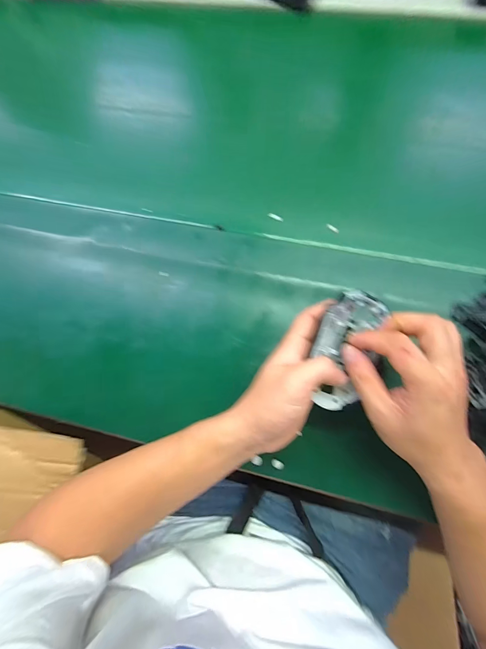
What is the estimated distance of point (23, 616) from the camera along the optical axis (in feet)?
0.743

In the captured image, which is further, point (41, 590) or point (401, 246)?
point (401, 246)

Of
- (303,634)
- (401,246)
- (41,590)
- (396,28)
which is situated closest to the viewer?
(41,590)

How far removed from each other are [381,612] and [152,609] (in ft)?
0.986

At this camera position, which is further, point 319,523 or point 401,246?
point 401,246

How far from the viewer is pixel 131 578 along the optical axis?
339mm

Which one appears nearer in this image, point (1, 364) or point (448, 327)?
point (448, 327)

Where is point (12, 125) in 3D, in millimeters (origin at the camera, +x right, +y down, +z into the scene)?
(-686, -594, 978)

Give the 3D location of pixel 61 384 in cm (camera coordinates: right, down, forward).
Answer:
(-24.8, 8.3, 45.1)

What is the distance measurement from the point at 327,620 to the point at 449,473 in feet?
0.663

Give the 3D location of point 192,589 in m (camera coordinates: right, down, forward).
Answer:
(-0.049, 0.268, 0.324)

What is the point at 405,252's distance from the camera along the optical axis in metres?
0.681

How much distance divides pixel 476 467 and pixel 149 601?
0.335m

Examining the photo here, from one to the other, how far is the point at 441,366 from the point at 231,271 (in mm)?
275

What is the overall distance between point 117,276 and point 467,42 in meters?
0.641

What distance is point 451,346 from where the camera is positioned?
0.860 ft

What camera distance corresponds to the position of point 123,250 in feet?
1.513

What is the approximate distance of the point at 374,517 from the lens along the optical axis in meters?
0.440

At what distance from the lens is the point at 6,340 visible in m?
0.468

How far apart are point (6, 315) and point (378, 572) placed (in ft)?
2.043

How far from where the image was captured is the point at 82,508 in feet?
1.001

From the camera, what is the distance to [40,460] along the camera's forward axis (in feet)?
1.303

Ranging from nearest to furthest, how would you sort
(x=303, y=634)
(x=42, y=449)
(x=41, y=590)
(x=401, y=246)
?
(x=41, y=590), (x=303, y=634), (x=42, y=449), (x=401, y=246)
